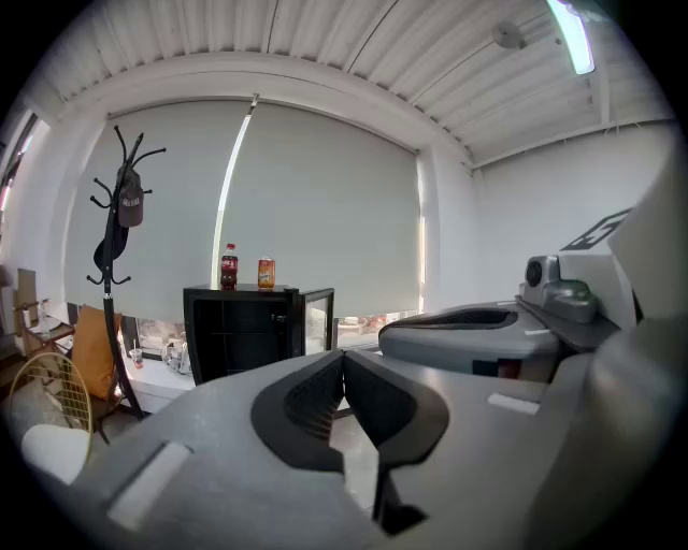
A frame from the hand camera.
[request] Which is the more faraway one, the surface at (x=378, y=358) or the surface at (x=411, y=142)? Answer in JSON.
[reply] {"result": "surface at (x=411, y=142)"}
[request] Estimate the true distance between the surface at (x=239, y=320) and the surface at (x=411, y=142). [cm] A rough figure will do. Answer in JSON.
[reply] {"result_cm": 228}
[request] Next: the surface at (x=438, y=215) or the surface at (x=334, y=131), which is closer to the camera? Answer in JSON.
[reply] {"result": "surface at (x=334, y=131)"}
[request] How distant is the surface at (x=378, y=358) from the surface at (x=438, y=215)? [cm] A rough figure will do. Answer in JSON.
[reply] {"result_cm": 173}
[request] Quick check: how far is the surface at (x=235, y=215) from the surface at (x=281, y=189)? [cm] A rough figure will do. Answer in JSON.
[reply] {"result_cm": 36}
